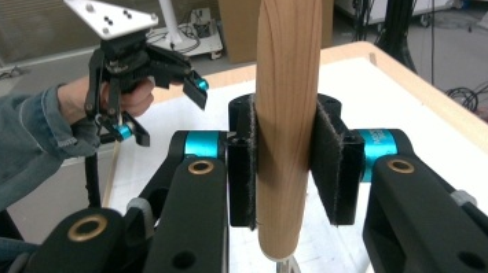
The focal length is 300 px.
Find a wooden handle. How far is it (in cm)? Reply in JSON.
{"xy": [290, 8], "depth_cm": 7.5}
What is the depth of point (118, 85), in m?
0.333
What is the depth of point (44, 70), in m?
2.306
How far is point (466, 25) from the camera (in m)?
2.146
